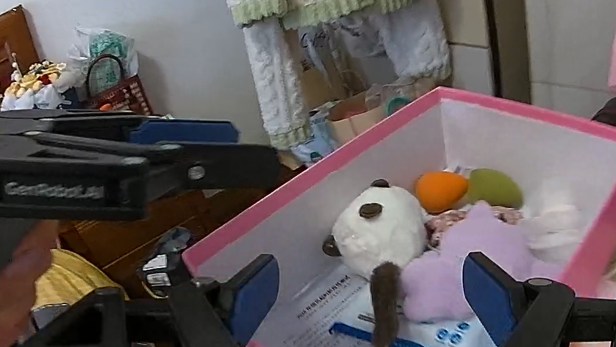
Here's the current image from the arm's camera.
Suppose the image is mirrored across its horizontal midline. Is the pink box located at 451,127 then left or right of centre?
right
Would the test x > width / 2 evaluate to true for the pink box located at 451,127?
yes
